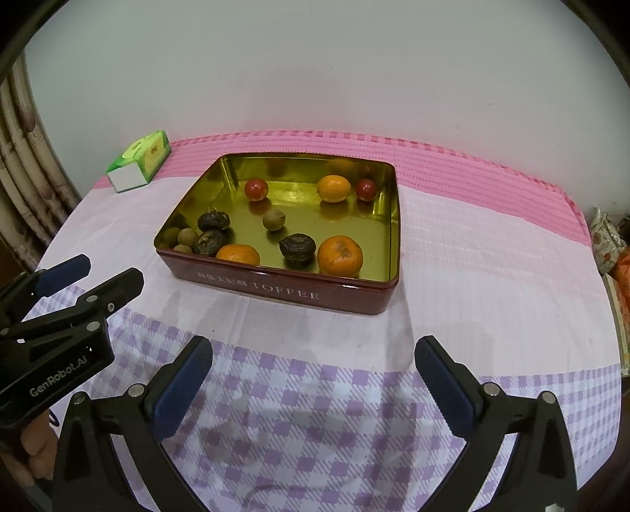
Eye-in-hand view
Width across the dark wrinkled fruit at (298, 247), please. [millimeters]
32
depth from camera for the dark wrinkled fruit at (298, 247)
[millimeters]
226
